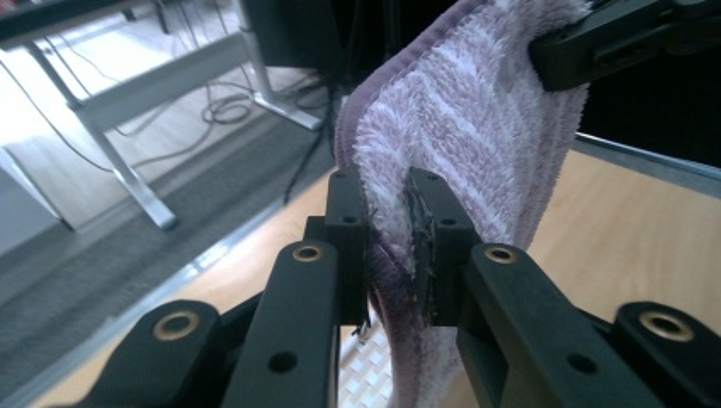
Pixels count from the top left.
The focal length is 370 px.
the spot at pixel [272, 87] distance from lens: 2.1 m
the spot at pixel [96, 240] behind the towel at [476, 138] (depth): 1.2 m
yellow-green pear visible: no
